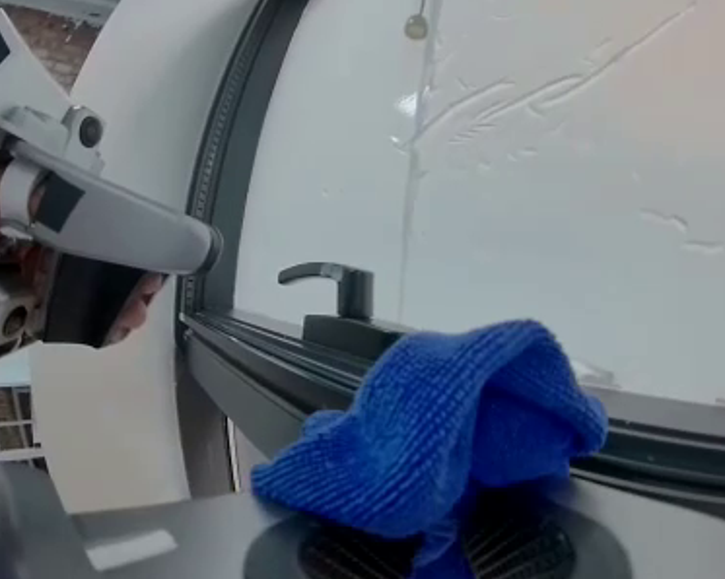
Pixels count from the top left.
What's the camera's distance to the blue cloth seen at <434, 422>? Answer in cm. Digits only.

6.1

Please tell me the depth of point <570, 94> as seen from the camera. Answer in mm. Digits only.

148

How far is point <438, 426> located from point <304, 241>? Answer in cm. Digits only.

33.3

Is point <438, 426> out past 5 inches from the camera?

no

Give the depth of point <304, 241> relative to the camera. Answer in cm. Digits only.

36.9

